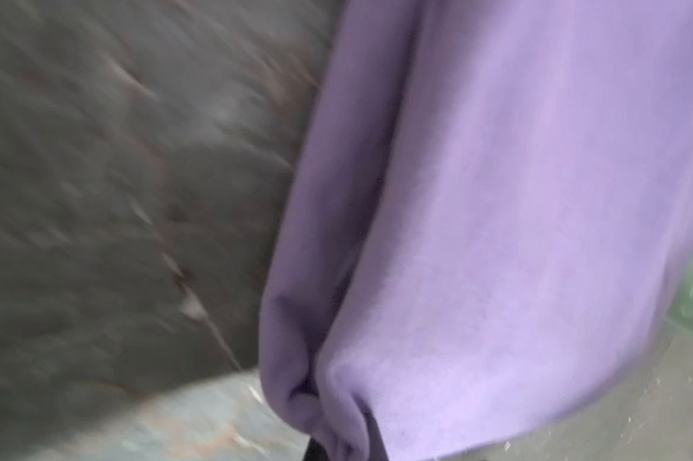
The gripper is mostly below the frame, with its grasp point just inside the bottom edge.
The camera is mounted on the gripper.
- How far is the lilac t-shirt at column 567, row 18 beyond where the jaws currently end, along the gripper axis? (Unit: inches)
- 1.2 inches.
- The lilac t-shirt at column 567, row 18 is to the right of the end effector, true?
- Yes.
